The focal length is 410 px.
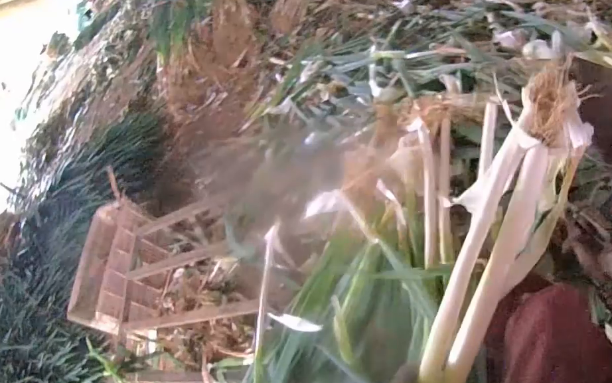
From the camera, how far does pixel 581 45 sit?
0.759 m

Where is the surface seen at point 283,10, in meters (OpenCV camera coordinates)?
(-0.153, -0.931, 1.975)

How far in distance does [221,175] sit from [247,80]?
59.4cm

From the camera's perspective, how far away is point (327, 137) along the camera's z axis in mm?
1261

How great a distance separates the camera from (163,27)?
6.972 feet

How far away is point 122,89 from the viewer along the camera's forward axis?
326.7 cm

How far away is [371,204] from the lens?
76.1 centimetres

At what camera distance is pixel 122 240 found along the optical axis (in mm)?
1406

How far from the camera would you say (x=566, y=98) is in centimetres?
31.4

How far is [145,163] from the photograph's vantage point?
2.032 metres

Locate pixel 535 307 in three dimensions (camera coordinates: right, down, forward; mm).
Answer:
(306, 157, 470)

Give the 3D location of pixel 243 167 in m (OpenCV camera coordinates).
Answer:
(-0.248, -0.095, 1.585)

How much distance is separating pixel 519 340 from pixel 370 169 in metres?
0.443

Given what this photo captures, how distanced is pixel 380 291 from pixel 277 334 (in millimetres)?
229

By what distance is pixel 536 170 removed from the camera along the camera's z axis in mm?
316
